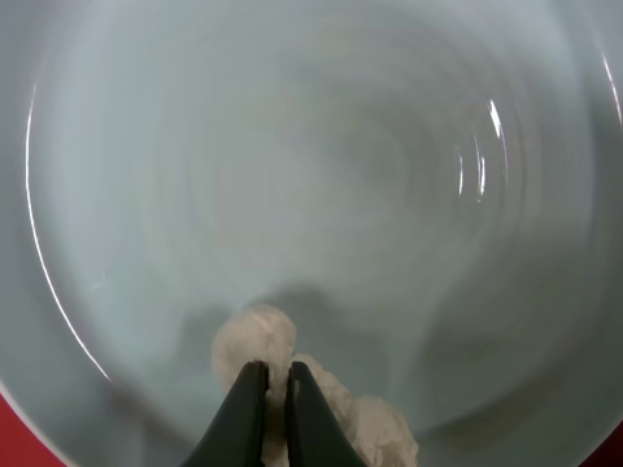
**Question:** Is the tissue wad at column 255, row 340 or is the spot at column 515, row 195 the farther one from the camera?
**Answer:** spot at column 515, row 195

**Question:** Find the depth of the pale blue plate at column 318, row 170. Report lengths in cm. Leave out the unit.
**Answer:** 11.4

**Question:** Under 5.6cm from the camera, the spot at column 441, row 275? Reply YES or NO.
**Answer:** NO

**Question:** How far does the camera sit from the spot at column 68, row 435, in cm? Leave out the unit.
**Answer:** 9.8

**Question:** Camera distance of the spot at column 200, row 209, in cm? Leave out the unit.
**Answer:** 10.7

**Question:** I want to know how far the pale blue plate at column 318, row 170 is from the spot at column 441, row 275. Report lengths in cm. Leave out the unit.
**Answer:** 4.7

